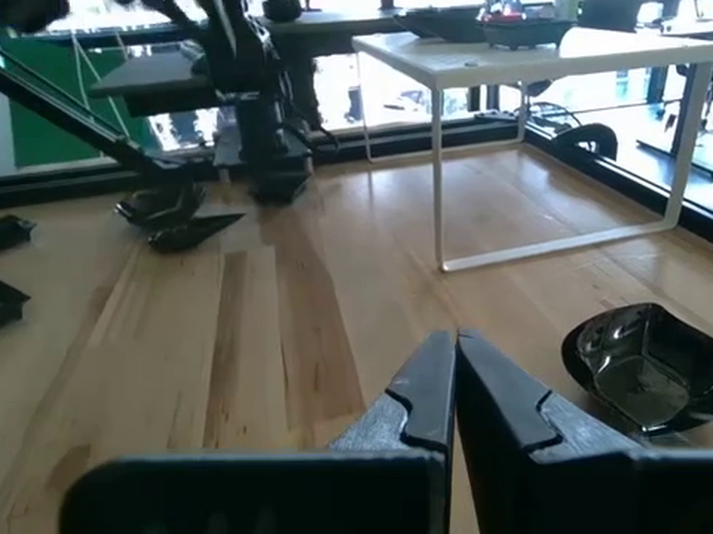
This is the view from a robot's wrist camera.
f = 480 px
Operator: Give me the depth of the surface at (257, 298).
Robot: I'd estimate 15.0 in.
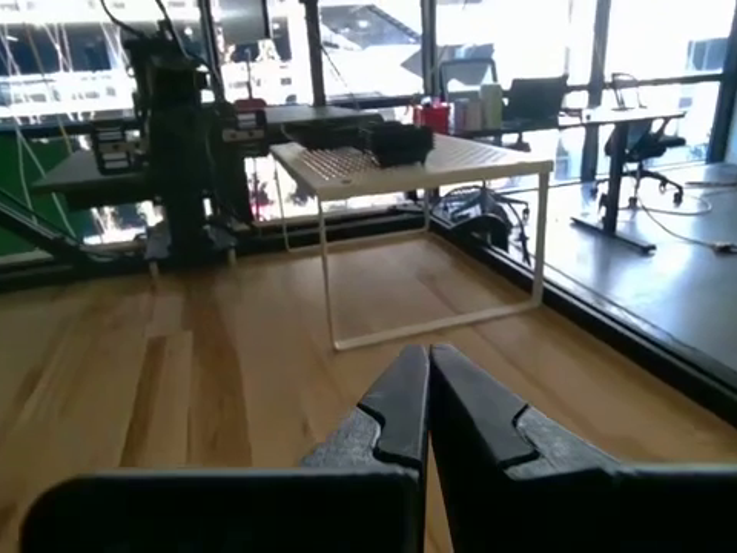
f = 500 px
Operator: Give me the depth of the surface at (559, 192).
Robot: I'd estimate 165.0 in.
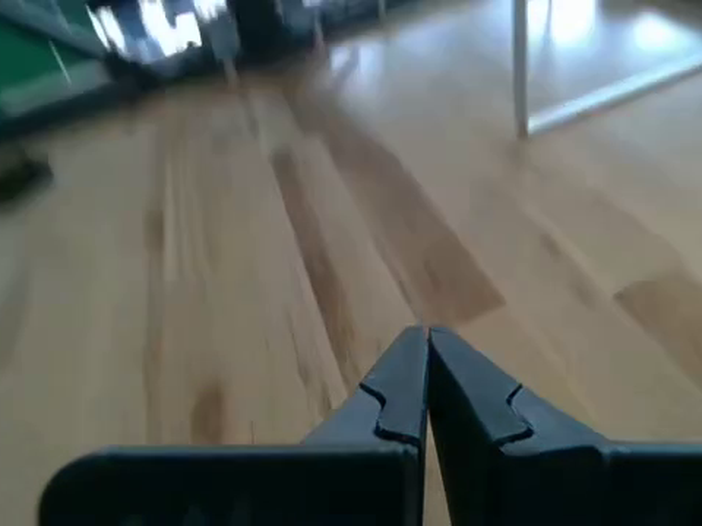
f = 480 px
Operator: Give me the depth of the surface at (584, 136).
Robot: I'd estimate 12.1 in.
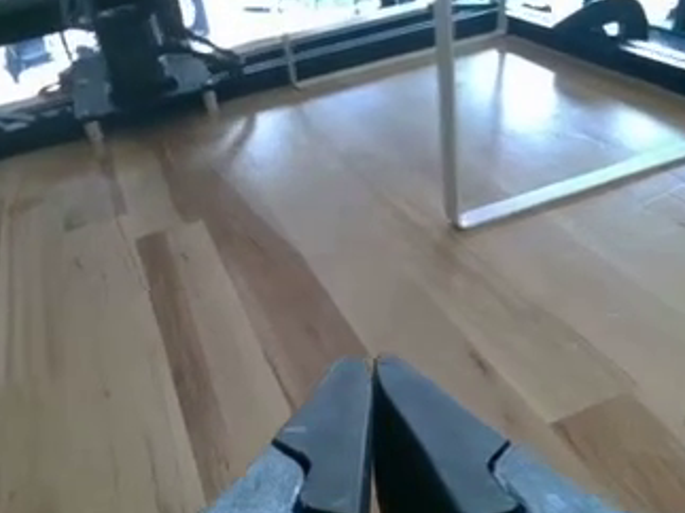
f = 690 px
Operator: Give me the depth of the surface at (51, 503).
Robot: I'd estimate 10.4 in.
